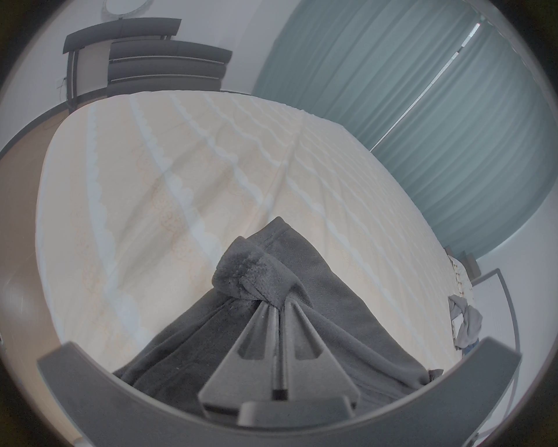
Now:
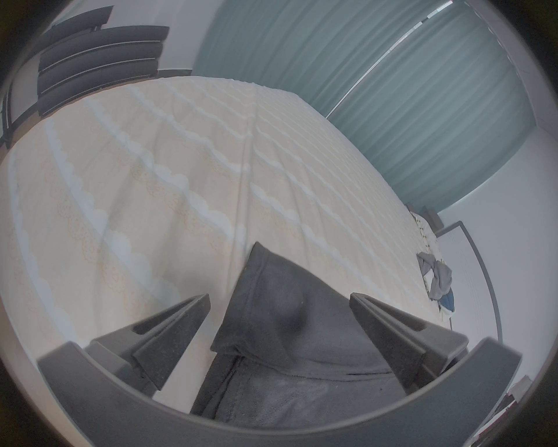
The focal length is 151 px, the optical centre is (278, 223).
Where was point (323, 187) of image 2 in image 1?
[353, 199]
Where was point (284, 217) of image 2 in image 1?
[310, 207]
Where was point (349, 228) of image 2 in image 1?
[375, 240]
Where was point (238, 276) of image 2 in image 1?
[257, 232]
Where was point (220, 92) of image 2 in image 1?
[273, 112]
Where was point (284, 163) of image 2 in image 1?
[319, 171]
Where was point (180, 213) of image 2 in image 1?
[225, 177]
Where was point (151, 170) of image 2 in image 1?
[211, 147]
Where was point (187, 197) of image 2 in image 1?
[234, 169]
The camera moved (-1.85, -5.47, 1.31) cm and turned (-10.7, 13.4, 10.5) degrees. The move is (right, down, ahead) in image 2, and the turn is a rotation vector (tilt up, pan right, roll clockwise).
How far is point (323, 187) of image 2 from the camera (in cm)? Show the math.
Match in image 1: (353, 199)
Lens distortion: too large to triangulate
Depth by eye ≈ 28.4 cm
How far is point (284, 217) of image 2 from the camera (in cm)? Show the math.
Match in image 1: (310, 207)
Lens distortion: small
Without the rotation = (310, 207) rotated by (10.7, -13.4, -10.5) degrees = (269, 176)
Parallax in y = 176 − 217 = -41 px
Pixels from centre = 176 − 223 = -47 px
Depth = (focal length × move down − pixels from centre × move ahead) / parallax = (151 × (-5.47) − (-47) × 1.31) / (-41) = (-825.97 − (-61.57)) / (-41) = -764.4 / (-41) = 18.6 cm
